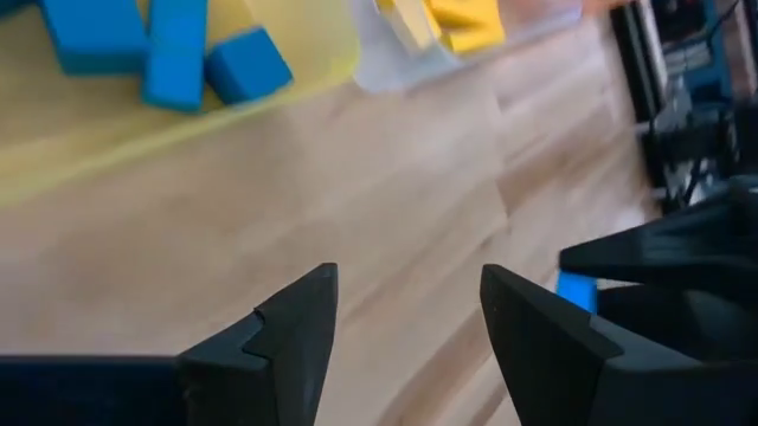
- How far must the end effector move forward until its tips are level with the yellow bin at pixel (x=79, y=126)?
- ~2.9in
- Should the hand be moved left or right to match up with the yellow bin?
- left
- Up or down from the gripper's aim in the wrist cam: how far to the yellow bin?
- up: 1.4in
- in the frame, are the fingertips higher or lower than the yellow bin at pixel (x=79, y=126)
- lower
